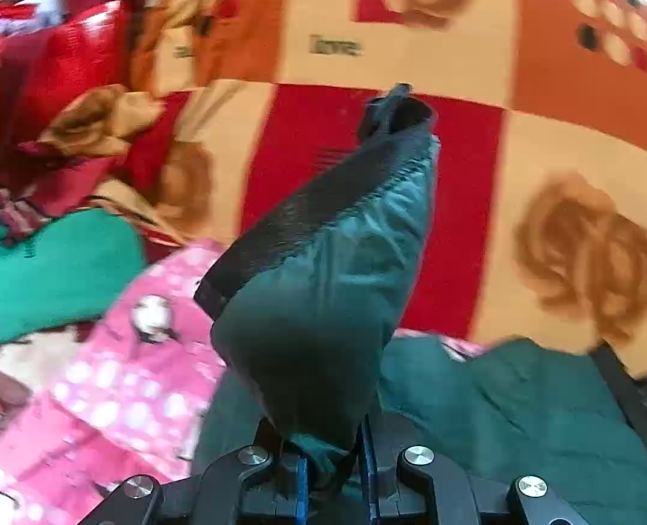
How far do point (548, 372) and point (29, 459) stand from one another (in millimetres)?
432

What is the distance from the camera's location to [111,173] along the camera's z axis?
36.0 centimetres

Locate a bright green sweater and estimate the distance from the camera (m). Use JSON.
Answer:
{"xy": [35, 271], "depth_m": 0.258}

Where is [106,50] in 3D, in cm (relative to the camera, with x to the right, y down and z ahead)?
(-27.6, -28.0, 36.1)

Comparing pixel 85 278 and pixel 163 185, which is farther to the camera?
pixel 163 185

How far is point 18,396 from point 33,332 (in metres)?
0.058

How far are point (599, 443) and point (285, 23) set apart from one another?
541mm

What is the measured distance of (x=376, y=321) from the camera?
2.79 inches

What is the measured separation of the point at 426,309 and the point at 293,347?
0.321m

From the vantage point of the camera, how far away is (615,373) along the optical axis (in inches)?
11.16

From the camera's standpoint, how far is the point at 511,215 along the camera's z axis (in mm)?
345

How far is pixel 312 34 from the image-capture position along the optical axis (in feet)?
1.236

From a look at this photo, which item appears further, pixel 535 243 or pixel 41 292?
pixel 535 243

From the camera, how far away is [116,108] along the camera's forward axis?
0.378 m

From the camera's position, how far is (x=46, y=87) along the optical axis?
0.300 metres

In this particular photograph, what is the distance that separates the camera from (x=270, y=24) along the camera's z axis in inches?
15.06

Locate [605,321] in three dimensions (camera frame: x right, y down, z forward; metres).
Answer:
(0.310, 0.057, 0.321)
